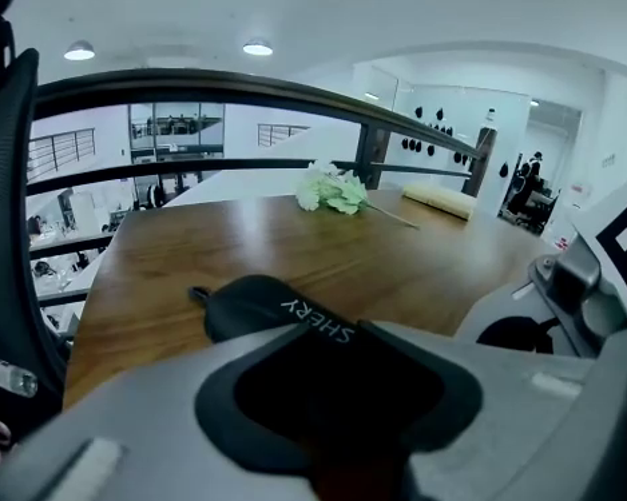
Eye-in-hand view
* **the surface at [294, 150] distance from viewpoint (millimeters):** 1888
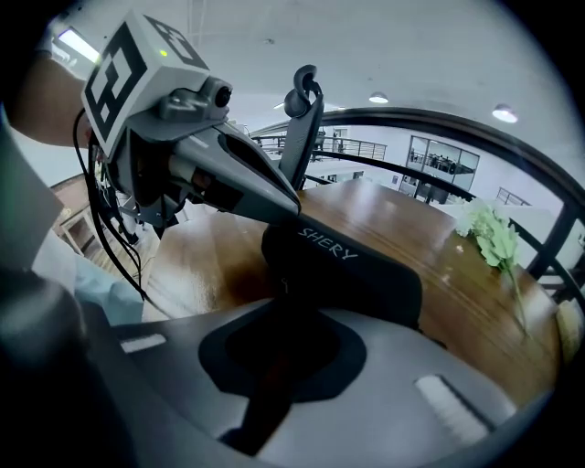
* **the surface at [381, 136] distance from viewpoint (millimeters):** 4263
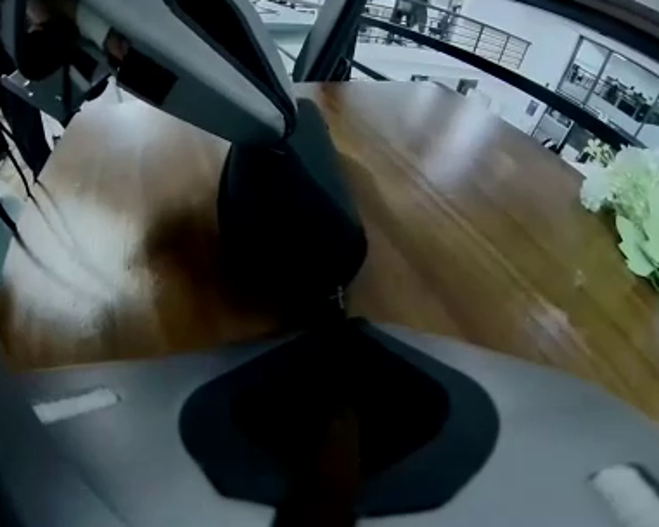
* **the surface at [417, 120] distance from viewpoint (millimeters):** 271
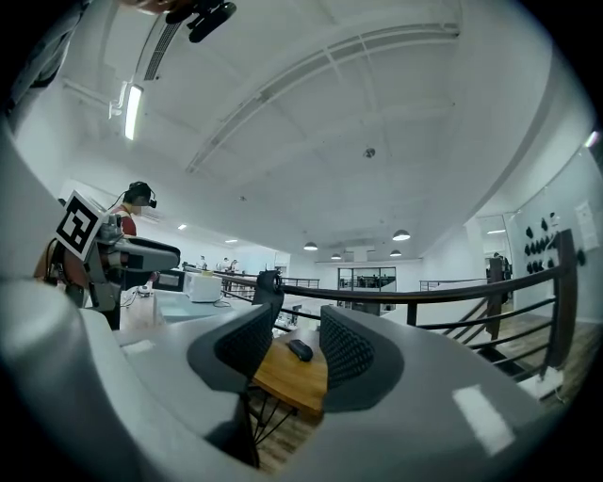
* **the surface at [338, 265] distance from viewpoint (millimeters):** 6702
